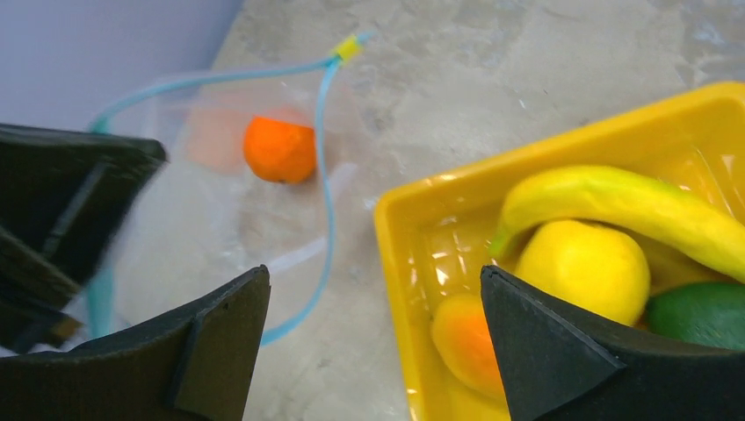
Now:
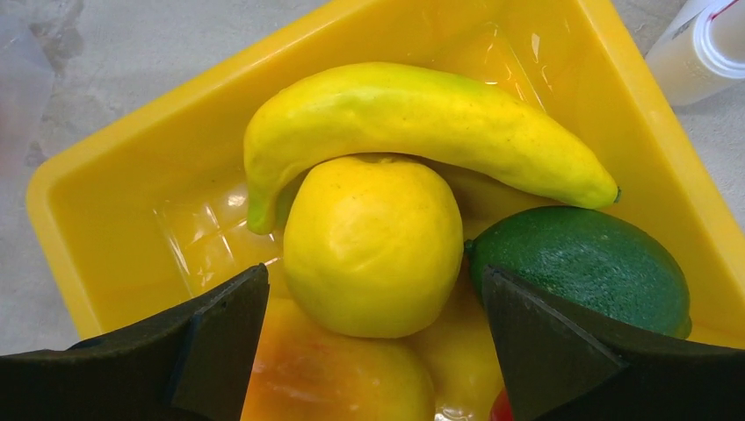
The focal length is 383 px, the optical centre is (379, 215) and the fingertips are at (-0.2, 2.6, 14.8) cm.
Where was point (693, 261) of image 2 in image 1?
out of view
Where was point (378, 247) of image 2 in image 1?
[591, 275]
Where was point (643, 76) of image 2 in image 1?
out of view
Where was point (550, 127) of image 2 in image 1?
[734, 225]
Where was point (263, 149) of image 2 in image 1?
[522, 205]
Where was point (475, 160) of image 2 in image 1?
[671, 237]
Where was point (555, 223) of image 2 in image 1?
[729, 293]
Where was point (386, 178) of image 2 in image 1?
[603, 236]
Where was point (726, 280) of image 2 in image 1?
out of view
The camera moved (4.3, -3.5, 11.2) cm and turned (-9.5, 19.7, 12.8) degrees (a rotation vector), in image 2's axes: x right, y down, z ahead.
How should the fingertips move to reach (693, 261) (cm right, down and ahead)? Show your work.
Match in image 1: out of view, so can't triangulate
Depth ≈ 14.4 cm
Right of the camera ≈ 12.0 cm
Down from the camera ≈ 1.8 cm
Offset = (right, down, depth) - fingertips = (12.0, 1.8, 14.4) - (-0.2, 2.6, 14.8) = (12.2, -0.8, -0.4) cm
Between the fingers? no
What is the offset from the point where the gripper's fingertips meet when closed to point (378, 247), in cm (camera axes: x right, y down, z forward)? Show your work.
Match in image 1: (591, 275)
Lens distortion: small
Corrected for the turn = (591, 275) rotated by (9.5, -19.7, -12.8) degrees = (442, 179)
Parallax in y = 179 - 247 = -68 px
Pixels from centre = 179 - 215 = -36 px
Depth = (focal length × move down - pixels from centre × move ahead) / parallax = (383 × (-3.5) - (-36) × 11.2) / (-68) = (-1340.5 - (-403.2)) / (-68) = -937.3 / (-68) = 13.8 cm
Right of the camera = (x - centre x) × depth / focal length = (378 - 379) × 13.8 / 383 = 0.0 cm
Down from the camera = (y - centre y) × depth / focal length = (247 - 215) × 13.8 / 383 = 1.2 cm
Offset = (right, down, depth) - fingertips = (0.0, 1.2, 13.8) - (-0.2, 2.6, 14.8) = (0.2, -1.4, -1.0) cm
Between the fingers? maybe
